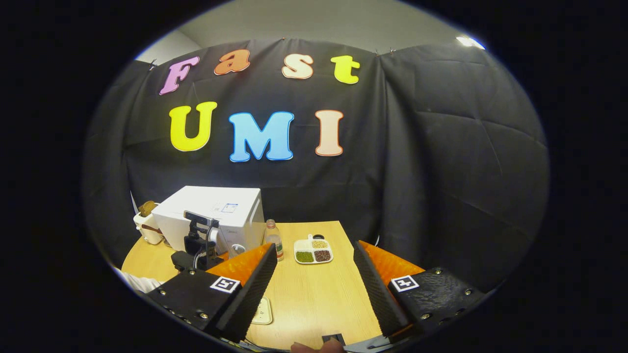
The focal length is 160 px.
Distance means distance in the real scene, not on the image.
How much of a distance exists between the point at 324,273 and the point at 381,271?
497 mm

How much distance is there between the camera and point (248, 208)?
0.480 metres

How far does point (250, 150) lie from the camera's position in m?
0.728

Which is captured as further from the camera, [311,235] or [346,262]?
[311,235]

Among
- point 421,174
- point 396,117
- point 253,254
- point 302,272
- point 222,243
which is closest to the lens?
point 253,254

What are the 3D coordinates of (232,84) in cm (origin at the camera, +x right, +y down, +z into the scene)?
(-44.3, -58.3, 60.4)

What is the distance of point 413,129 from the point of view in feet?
2.089

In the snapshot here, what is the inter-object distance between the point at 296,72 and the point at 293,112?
0.286m

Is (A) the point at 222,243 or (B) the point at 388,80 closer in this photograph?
(A) the point at 222,243

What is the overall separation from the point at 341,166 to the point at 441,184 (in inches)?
20.61

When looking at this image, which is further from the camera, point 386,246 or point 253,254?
point 386,246

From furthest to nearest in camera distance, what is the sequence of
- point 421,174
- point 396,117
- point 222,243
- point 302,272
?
1. point 396,117
2. point 421,174
3. point 302,272
4. point 222,243

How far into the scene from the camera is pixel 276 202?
2.680ft

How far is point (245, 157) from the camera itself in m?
0.728

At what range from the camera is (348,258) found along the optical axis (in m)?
0.546

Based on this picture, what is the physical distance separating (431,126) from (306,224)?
820 mm

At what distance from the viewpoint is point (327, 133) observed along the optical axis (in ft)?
2.592

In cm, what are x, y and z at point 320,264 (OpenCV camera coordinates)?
(1.9, 36.4, 51.8)

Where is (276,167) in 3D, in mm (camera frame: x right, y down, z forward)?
(-198, -72, 776)

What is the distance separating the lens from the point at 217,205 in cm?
46.6

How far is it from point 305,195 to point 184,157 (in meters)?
0.736

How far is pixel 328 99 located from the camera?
0.750 metres

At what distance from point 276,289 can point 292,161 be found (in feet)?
2.154
